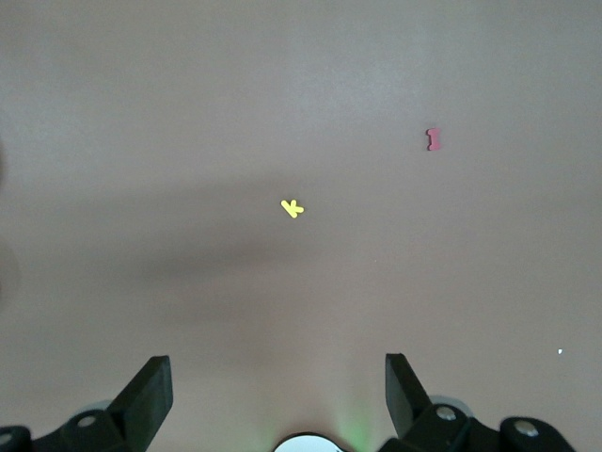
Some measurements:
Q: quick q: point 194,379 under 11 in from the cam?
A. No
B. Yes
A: A
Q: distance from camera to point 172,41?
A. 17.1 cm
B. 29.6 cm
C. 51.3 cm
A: C
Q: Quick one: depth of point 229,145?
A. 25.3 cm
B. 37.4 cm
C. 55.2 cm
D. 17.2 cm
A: C
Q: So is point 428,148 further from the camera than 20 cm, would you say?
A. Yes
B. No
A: A
